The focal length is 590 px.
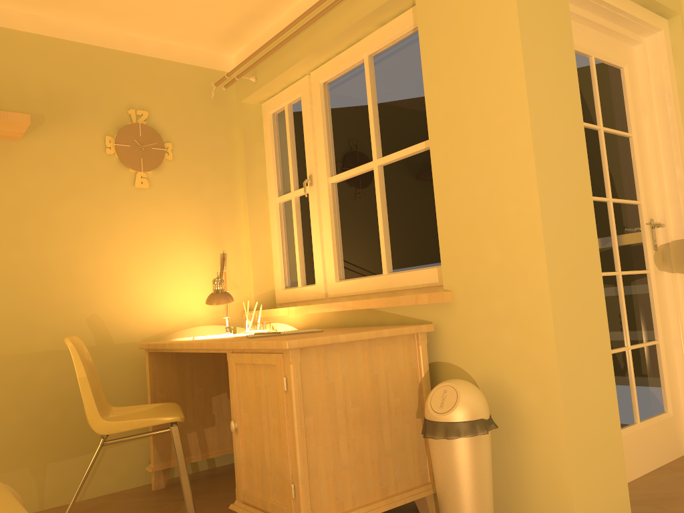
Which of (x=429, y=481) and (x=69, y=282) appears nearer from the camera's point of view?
(x=429, y=481)

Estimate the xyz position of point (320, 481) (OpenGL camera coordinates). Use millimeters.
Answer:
(-69, -742, -1950)

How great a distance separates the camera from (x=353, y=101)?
117 inches

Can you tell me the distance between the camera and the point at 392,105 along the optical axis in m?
2.75

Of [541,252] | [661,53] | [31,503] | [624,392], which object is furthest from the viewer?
[661,53]

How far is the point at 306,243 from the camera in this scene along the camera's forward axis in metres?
3.31

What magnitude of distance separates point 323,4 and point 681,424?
104 inches

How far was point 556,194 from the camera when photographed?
2030 millimetres

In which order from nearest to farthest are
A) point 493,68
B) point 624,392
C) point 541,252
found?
1. point 541,252
2. point 493,68
3. point 624,392

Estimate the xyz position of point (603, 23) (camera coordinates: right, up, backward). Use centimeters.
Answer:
(119, 106, -270)

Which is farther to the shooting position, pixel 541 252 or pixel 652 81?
pixel 652 81

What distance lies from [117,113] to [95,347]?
124 centimetres

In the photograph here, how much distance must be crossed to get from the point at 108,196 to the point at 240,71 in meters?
1.12

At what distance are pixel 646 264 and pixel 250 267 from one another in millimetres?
2104

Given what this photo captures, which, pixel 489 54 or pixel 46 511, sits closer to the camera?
pixel 489 54

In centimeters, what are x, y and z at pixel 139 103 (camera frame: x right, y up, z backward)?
(-111, 84, -325)

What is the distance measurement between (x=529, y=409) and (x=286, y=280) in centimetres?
180

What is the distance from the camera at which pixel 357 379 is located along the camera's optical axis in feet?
6.87

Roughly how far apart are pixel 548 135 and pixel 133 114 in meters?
2.21

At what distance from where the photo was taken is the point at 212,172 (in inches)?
136

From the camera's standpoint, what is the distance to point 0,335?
271 centimetres

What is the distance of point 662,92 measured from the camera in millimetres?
2890

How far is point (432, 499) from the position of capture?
7.27ft
